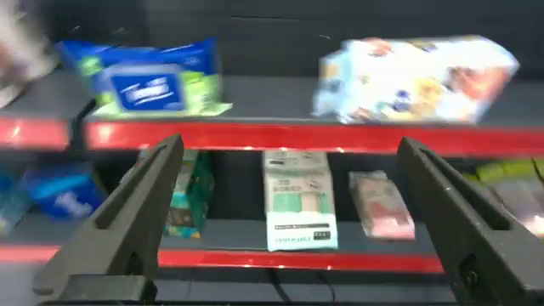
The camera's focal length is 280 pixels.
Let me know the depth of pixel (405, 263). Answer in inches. Roughly 26.6in
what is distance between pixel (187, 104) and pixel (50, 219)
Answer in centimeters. Roughly 72.6cm
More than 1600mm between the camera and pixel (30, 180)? No
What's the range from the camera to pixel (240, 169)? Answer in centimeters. Roughly 84.1cm
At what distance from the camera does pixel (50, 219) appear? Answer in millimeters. Roughly 818mm
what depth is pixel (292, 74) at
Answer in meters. Roughly 0.519m
